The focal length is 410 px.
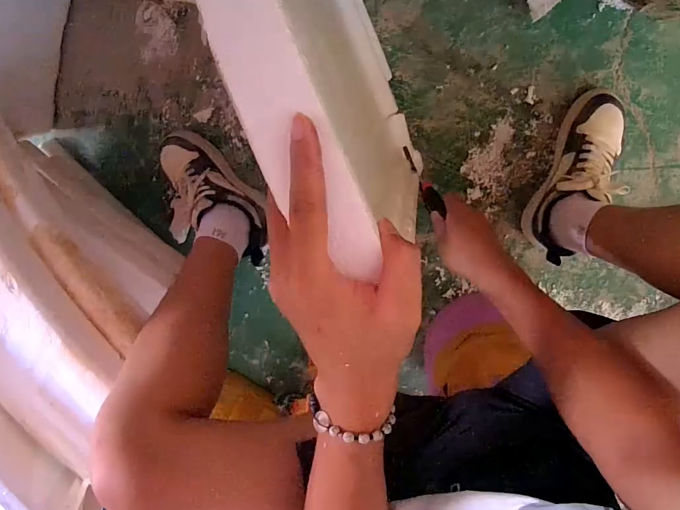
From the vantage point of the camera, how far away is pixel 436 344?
73.0 centimetres

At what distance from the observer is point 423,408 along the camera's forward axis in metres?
0.451

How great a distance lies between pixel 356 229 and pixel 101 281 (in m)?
0.449

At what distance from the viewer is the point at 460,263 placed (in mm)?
461

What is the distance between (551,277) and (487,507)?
1.591ft

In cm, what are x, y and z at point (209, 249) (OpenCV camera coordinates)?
(-18.7, -0.9, 56.0)

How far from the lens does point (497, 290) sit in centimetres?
40.7

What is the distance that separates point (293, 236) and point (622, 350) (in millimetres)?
300

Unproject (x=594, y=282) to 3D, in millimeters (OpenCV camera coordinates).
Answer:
(468, 45, 645)

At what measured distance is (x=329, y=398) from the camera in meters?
0.278

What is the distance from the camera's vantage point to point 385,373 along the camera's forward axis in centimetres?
25.0

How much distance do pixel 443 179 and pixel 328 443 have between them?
0.480 metres

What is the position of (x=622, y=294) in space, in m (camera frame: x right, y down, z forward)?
(0.541, 0.069, 0.645)

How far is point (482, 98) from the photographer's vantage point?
1.860 feet

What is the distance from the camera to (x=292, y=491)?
14.58 inches

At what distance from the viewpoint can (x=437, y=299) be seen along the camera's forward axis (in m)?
0.737
